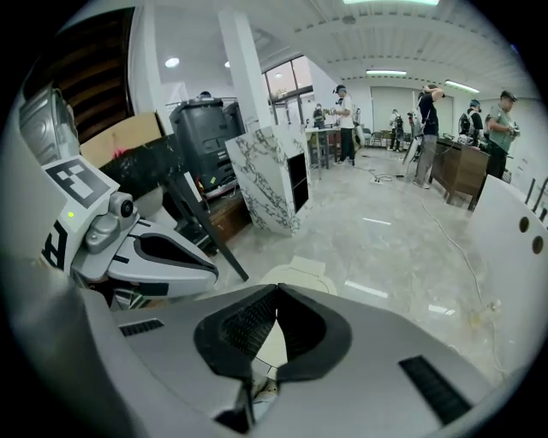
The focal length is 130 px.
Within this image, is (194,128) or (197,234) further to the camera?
(194,128)

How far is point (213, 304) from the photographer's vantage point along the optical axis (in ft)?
0.212

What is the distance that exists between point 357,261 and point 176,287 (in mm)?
934

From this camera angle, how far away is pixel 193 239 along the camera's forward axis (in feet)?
2.140

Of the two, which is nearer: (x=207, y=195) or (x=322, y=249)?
(x=322, y=249)

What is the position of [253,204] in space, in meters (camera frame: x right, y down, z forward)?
(-0.207, -0.148, 1.107)

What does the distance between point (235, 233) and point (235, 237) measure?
2.01 inches

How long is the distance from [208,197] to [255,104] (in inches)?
41.42

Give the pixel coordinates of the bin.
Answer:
[300,272]

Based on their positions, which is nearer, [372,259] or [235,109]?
[372,259]

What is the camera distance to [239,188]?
1416mm

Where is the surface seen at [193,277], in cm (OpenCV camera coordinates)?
(-7.6, 5.0, 9.9)

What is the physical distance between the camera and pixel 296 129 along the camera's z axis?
81.1 cm

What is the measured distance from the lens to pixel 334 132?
2.242 metres

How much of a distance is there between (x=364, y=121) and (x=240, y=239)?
548.6cm

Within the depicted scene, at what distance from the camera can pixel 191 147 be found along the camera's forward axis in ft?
3.304

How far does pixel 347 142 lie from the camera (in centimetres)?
219.0

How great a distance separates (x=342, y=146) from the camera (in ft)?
7.543
